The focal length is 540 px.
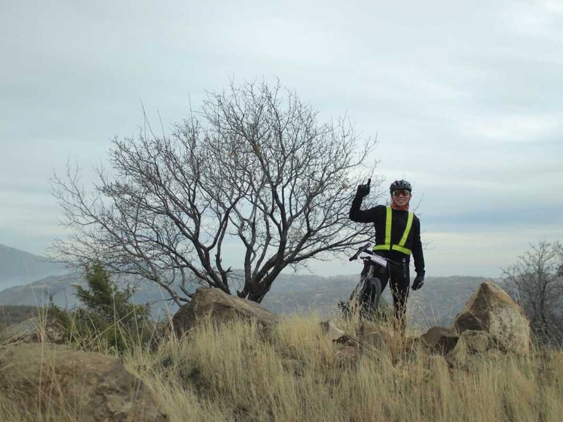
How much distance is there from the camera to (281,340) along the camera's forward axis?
6.07 meters

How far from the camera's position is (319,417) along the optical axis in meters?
3.86

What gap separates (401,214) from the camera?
300 inches

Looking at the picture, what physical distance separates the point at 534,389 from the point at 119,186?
41.1ft

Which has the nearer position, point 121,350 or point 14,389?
point 14,389

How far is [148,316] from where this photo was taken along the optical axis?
7946 millimetres

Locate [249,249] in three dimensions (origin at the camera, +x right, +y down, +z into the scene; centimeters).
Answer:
(-95, 114, 1584)

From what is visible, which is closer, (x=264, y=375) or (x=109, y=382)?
(x=109, y=382)

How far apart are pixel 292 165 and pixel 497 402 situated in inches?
452

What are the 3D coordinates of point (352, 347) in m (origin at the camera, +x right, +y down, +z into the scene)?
(0.75, 1.44, 5.68)

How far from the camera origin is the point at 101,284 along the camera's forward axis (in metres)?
9.46

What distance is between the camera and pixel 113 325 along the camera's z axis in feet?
20.7

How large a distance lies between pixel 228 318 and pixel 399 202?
2.90m

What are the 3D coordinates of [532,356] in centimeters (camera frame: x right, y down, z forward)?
(290, 169, 618)

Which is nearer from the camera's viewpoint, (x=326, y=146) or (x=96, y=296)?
(x=96, y=296)

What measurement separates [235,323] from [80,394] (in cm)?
336

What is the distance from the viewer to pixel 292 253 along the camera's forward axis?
15.5 meters

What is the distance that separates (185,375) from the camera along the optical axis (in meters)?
5.00

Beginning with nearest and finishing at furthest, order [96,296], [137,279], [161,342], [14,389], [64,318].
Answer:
[14,389] < [161,342] < [64,318] < [96,296] < [137,279]

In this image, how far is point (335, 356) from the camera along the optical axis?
5355 mm

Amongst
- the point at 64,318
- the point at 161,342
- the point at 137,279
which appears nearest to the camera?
the point at 161,342

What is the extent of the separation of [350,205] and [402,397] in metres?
11.1

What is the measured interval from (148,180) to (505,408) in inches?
485
